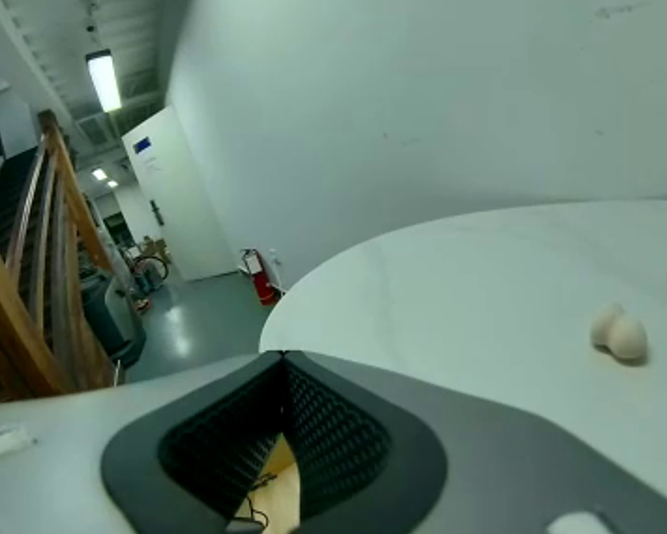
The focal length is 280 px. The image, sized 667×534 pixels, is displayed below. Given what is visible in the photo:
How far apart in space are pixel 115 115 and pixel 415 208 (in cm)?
379.4

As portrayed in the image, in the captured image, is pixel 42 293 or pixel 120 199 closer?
pixel 42 293

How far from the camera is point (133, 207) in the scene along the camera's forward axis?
11.639 feet

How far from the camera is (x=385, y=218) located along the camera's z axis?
91.5cm

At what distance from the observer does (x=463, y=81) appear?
1.643 ft

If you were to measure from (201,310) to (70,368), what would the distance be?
5.004ft

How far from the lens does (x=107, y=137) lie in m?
2.996

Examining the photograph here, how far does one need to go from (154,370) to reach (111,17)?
2.712m

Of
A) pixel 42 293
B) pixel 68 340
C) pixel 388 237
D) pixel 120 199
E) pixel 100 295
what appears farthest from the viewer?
pixel 120 199

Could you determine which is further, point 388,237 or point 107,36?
point 107,36

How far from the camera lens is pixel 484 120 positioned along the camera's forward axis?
521 mm

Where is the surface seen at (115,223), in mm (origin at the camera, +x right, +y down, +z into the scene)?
(-3420, -576, 3631)

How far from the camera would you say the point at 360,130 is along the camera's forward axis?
790 mm

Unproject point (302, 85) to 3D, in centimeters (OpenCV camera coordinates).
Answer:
(-9.4, -63.2, 85.7)

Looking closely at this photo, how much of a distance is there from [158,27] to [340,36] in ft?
7.445

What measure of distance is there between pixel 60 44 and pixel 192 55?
1.205 metres

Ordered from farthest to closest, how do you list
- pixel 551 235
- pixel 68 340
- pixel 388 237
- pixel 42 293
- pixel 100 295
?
pixel 100 295
pixel 68 340
pixel 42 293
pixel 388 237
pixel 551 235

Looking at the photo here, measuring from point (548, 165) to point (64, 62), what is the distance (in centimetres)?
319.2

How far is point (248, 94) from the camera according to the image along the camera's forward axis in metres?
1.144

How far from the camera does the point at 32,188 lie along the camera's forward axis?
1055 mm

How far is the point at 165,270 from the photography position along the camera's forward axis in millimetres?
3591

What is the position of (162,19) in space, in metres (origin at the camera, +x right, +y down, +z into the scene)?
(-1.351, -1.988, 1.488)

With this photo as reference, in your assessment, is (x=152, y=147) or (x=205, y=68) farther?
(x=152, y=147)
